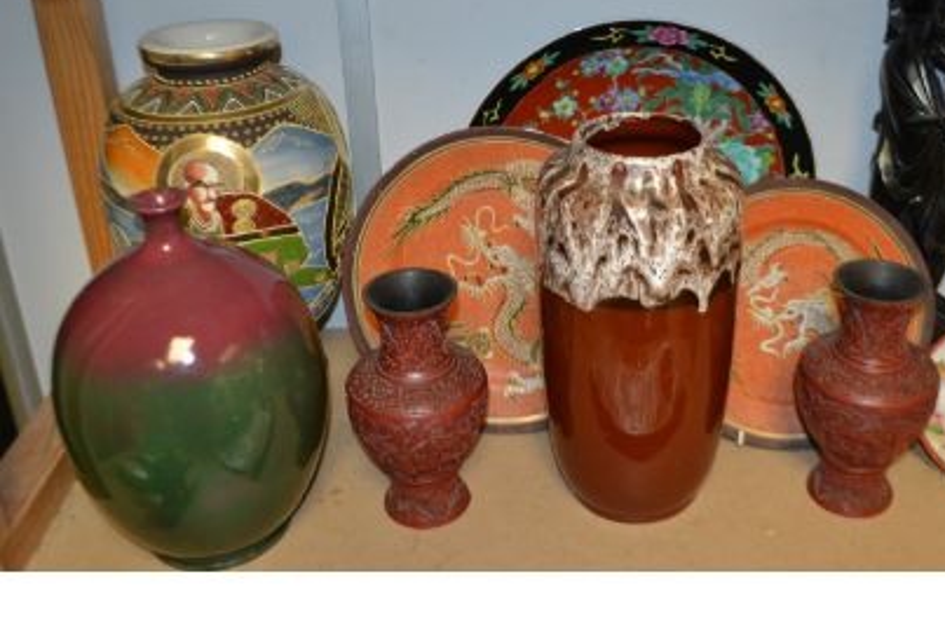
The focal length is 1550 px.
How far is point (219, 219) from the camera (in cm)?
106.4
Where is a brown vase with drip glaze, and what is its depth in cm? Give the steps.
Pixel: (636, 310)
Edge pixels: (631, 521), (641, 118)
Size in pixels = sqrt((641 - 631)**2 + (521 - 118)**2) = 403 px
Actual size ~ 25.0 cm
Distance = focal length * actual size / size in pixels = 1550 * 25.0 / 403 = 96.2 cm
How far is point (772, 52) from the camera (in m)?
1.176
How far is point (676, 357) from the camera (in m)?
0.967
